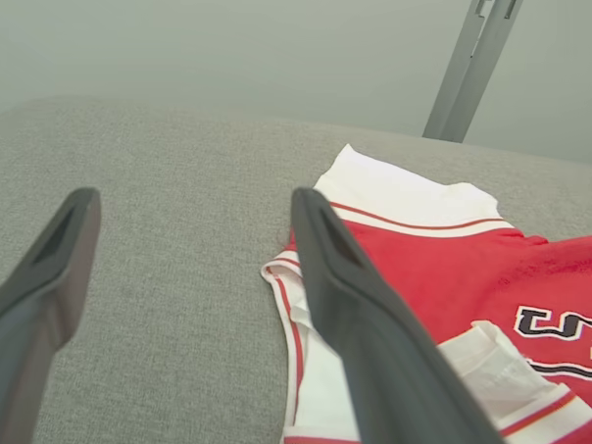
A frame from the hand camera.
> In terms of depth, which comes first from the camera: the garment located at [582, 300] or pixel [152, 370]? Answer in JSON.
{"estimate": "pixel [152, 370]"}
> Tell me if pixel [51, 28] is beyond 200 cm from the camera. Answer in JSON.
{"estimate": false}
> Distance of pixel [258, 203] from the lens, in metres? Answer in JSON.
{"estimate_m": 0.378}
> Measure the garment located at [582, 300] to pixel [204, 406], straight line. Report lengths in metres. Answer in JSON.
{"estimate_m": 0.254}
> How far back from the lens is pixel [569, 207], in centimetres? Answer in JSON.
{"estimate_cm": 48.2}
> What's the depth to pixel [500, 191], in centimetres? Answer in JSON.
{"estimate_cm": 48.0}
